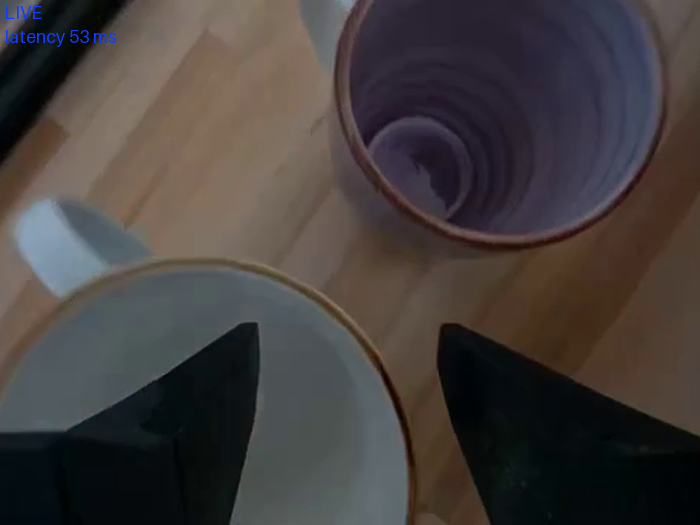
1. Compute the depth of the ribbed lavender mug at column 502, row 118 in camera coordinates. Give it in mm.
182
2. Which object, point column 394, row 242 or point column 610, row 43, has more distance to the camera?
point column 394, row 242
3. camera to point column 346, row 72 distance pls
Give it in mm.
119
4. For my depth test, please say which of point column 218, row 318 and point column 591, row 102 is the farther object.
point column 591, row 102
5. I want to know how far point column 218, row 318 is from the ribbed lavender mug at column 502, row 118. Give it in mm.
133
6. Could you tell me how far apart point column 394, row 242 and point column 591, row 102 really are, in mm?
97
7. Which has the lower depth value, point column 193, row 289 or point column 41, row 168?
point column 193, row 289
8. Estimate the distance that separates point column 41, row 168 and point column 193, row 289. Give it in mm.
154
